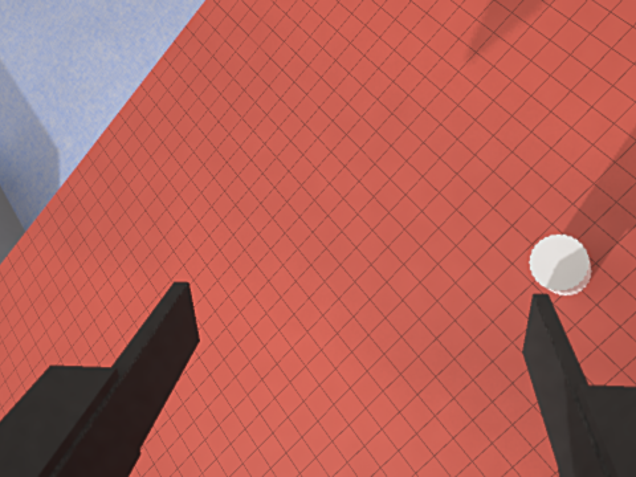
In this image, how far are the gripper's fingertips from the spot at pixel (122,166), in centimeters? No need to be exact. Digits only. 19
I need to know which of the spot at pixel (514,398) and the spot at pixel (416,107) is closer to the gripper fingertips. spot at pixel (514,398)
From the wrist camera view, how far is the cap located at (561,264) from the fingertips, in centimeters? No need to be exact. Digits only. 6
